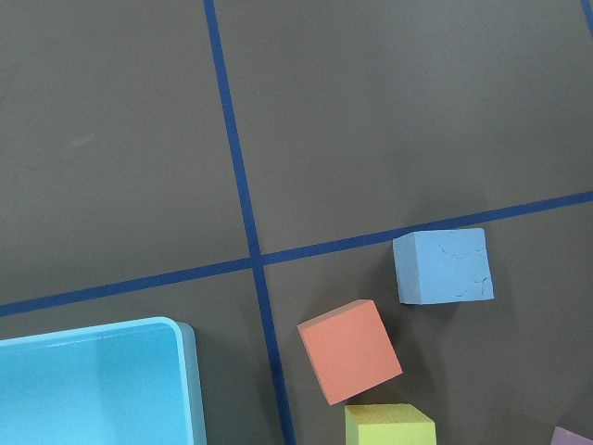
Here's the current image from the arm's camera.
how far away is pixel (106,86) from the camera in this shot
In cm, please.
41.4 centimetres
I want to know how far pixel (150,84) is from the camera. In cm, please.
41.7 centimetres
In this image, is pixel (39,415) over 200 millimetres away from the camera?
yep
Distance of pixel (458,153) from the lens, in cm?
42.7 centimetres
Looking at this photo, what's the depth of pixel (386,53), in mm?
439 millimetres
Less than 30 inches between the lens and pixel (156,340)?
yep
